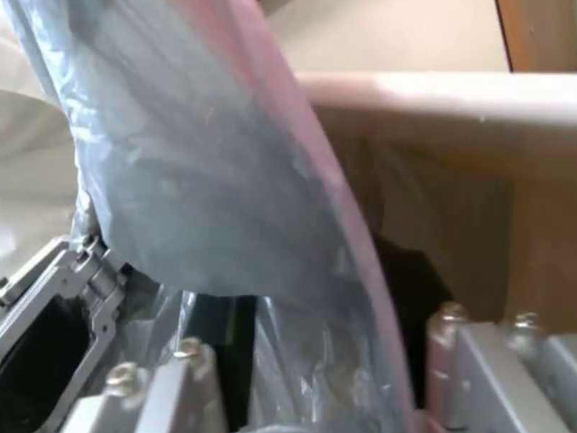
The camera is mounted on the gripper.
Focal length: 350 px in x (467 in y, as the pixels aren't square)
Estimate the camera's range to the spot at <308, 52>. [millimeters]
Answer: 382 mm
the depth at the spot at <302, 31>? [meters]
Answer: 0.370 m
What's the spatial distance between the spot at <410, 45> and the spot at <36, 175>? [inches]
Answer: 15.8 in
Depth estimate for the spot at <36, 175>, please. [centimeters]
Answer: 37.3 cm
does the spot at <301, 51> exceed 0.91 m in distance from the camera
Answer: no
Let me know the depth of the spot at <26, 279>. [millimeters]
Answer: 160 mm
